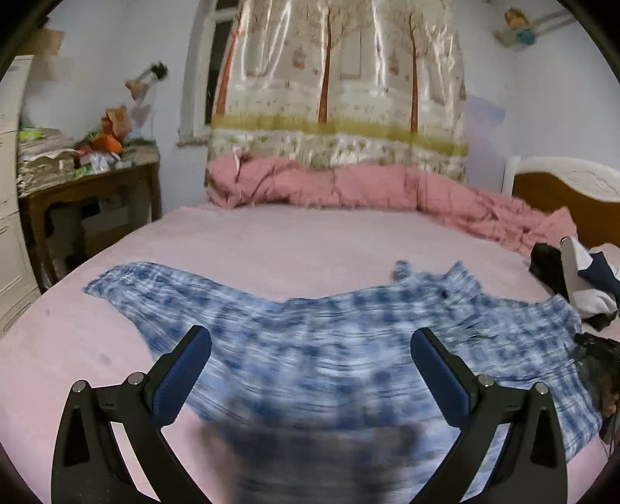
Query: Estimate the distance between the camera and the rolled pink quilt @ (x=349, y=186). Report lengths in mm.
Result: 979 millimeters
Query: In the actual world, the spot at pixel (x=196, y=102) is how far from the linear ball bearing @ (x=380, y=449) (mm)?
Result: not visible
